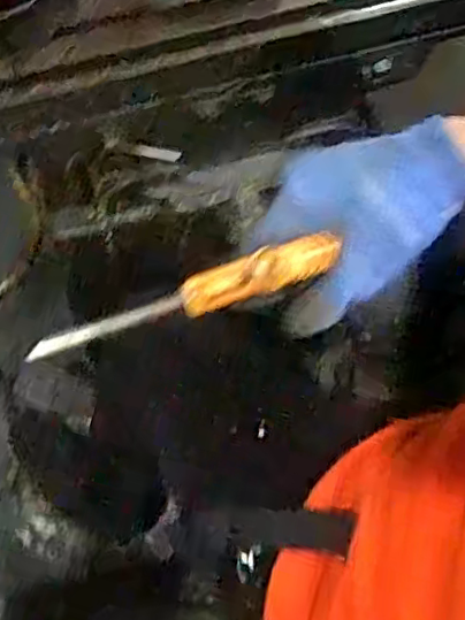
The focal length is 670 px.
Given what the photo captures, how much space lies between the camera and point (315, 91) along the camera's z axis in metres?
0.648

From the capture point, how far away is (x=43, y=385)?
1.159 metres

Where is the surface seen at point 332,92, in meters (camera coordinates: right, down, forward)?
(0.101, -0.219, 0.659)

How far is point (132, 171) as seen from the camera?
0.666m

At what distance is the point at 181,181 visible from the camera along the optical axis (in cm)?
67.6

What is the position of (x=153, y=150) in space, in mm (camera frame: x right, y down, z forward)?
(-71, -144, 587)

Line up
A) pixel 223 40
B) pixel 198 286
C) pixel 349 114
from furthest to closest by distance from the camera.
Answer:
pixel 349 114
pixel 223 40
pixel 198 286

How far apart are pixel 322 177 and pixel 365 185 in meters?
0.022

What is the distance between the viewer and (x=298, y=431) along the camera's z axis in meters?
0.942

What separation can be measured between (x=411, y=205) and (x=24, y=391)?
94.0 cm

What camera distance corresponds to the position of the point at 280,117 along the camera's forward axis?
66.1 cm

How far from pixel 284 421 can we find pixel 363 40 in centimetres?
51.9

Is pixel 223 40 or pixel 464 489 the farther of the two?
pixel 223 40

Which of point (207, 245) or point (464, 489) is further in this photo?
point (207, 245)

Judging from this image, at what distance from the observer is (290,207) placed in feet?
1.158

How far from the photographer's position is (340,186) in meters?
0.342

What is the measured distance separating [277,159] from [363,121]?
10.1cm

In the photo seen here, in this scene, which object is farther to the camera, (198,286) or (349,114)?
(349,114)

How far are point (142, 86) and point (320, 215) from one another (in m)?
0.291

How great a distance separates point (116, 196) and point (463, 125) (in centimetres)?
41.1

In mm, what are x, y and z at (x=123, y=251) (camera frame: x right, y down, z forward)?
(-123, -68, 756)

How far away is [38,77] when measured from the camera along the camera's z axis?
1.754ft

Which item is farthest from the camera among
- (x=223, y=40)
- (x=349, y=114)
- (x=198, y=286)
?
(x=349, y=114)
